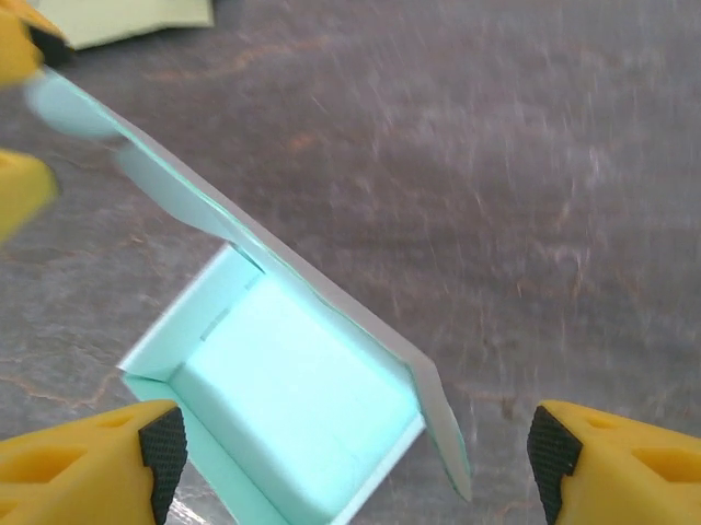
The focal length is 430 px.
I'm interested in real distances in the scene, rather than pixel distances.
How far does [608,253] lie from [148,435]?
0.859 ft

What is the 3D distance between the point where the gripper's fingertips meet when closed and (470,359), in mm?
174

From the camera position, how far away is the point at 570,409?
0.083 metres

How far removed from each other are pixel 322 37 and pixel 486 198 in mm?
207

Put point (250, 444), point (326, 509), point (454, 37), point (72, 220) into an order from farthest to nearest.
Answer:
point (72, 220), point (454, 37), point (250, 444), point (326, 509)

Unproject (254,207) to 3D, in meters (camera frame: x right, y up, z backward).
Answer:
(-0.075, 0.039, -0.322)

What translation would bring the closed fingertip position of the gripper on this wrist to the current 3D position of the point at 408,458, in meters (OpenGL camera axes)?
(0.030, -0.078, -0.147)

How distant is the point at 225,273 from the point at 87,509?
0.219 meters

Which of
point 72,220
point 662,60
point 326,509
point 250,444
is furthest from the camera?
point 72,220

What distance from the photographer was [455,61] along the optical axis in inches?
12.91

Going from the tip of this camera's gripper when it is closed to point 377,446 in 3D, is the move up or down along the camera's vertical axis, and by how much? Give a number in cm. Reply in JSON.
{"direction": "down", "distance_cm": 7.3}

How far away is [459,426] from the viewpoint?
0.788ft

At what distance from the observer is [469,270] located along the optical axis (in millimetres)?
270

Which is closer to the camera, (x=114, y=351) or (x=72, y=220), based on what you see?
(x=114, y=351)

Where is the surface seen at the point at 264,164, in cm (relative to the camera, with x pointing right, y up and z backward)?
(-7.0, 7.4, -33.3)

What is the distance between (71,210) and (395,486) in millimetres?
338

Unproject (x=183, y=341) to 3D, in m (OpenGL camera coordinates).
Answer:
(-0.112, -0.054, -0.278)

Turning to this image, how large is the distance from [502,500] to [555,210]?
17.3 cm

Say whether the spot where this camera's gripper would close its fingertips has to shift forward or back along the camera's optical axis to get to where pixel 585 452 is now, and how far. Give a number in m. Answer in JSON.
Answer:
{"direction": "back", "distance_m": 0.022}

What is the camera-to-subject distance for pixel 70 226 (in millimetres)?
356

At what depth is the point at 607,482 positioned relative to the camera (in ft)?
0.216

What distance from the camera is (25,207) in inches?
5.61

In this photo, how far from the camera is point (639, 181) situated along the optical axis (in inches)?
10.46

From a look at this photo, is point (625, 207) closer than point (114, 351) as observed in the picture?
Yes

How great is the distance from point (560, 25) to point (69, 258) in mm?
424

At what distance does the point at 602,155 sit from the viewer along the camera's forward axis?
0.907 ft

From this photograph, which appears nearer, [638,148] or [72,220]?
[638,148]
